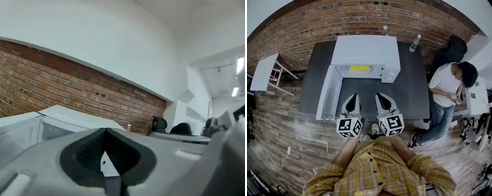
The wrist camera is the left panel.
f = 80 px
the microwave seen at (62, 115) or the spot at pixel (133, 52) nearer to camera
microwave seen at (62, 115)
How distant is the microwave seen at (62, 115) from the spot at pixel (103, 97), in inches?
21.2
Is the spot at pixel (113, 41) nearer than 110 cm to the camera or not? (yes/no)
yes
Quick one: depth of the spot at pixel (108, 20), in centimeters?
68.4
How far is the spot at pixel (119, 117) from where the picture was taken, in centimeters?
90.4
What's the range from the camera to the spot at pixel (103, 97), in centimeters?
80.8
